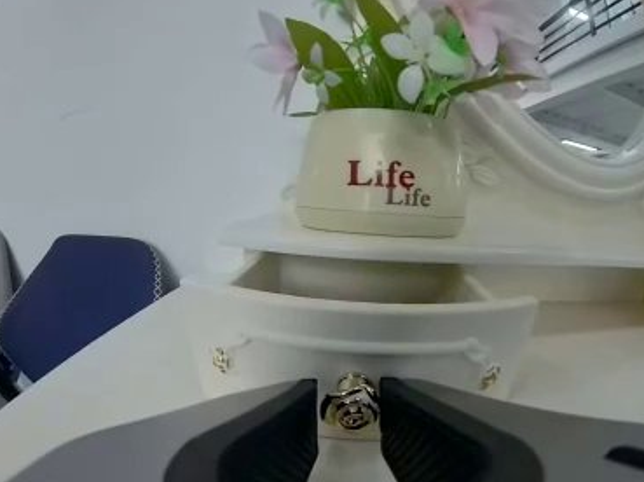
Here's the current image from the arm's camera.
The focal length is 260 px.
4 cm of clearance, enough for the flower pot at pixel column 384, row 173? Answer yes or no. no
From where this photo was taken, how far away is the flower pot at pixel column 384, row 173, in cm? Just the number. 14.6
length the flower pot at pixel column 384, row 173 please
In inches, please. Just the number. 4.2
